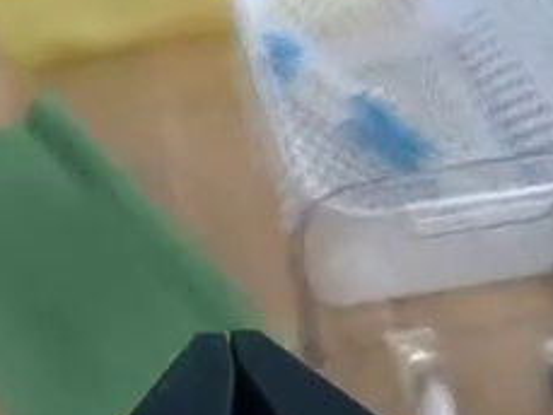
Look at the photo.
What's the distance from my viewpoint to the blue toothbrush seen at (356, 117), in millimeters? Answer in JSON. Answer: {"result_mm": 422}
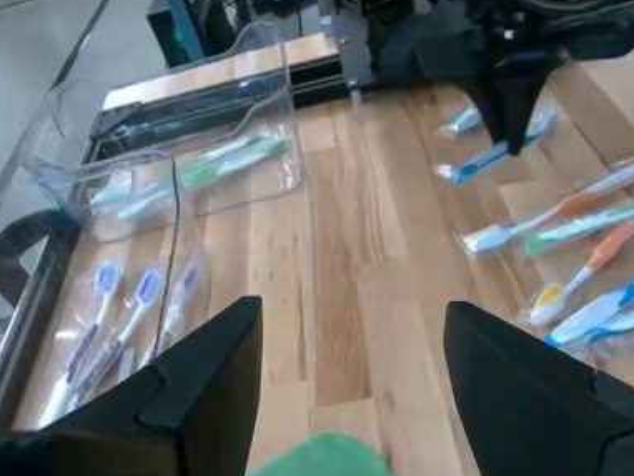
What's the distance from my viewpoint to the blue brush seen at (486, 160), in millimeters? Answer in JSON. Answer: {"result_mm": 446}
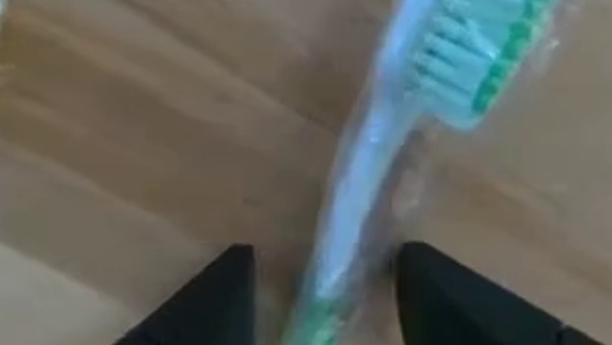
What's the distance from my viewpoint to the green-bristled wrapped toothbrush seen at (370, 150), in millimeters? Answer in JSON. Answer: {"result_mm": 102}
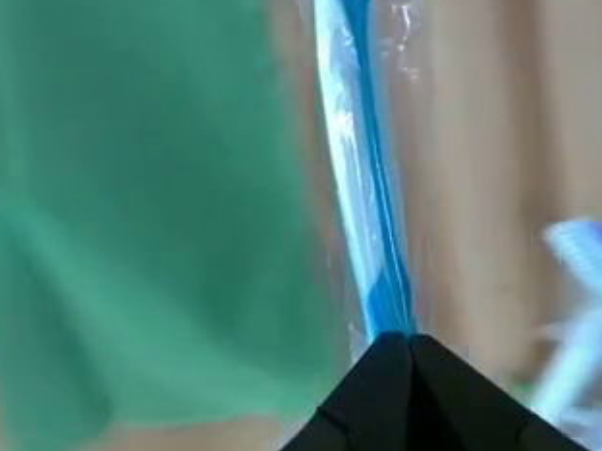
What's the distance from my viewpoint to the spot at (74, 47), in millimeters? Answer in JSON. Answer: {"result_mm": 245}
